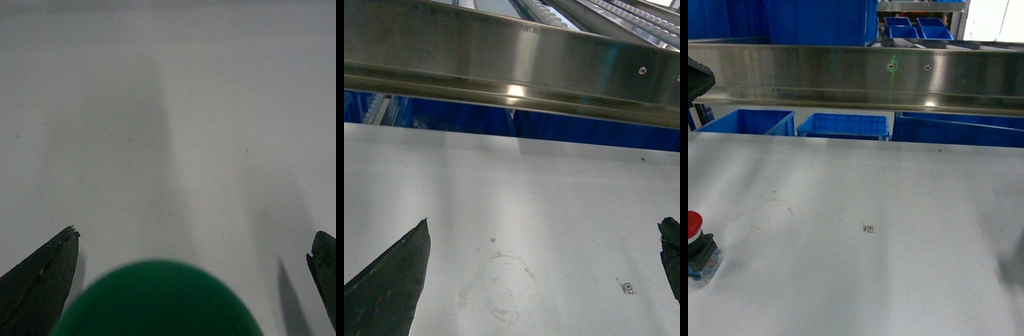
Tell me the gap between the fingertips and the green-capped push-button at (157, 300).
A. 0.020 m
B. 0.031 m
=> B
